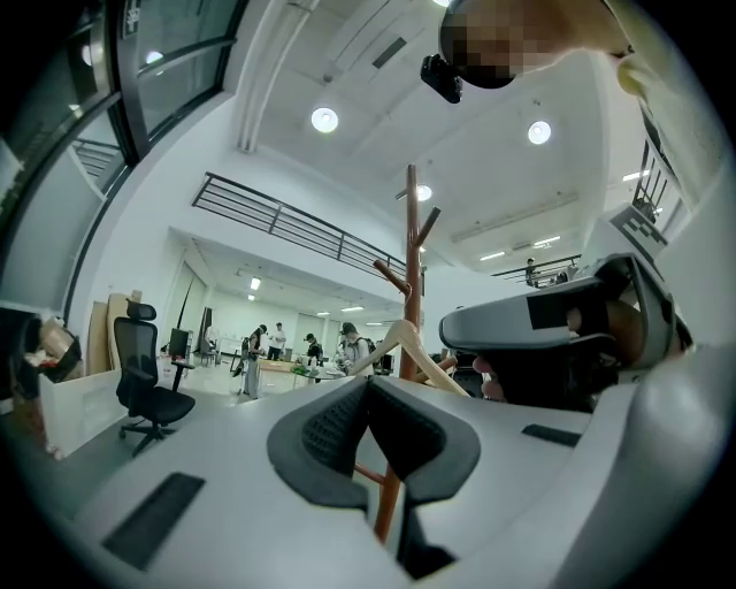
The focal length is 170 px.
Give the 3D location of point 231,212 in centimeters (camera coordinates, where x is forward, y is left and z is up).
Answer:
(278.2, 271.8, 162.5)

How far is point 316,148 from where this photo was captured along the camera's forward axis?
3.638m

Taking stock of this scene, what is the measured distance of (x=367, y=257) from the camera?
4.859 meters

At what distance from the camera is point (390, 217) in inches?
232.33

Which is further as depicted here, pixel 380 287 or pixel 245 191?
pixel 380 287

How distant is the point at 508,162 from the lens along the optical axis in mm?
3646

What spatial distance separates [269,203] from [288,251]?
4.094 feet

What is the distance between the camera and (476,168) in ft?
13.430

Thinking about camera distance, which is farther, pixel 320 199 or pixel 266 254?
pixel 320 199

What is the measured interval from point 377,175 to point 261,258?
13.183ft

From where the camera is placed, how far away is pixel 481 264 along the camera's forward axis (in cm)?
893.7

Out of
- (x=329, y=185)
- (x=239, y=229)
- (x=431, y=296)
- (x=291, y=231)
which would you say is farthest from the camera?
(x=431, y=296)

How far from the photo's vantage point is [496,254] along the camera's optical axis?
7.811 m

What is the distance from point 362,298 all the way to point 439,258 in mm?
5015

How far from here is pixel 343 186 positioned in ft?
15.532

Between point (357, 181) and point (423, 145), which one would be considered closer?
point (423, 145)

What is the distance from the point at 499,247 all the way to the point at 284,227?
944.0cm

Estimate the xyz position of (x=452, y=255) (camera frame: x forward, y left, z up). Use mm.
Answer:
(8363, -4400, 1926)

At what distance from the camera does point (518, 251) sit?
7.065 m

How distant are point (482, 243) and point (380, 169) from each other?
6047 millimetres

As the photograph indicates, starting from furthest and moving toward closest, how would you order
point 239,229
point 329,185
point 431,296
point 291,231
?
1. point 431,296
2. point 329,185
3. point 291,231
4. point 239,229

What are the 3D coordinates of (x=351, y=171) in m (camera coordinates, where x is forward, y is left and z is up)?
(4.432, 0.463, 3.514)

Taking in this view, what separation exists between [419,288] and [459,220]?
748.3 centimetres
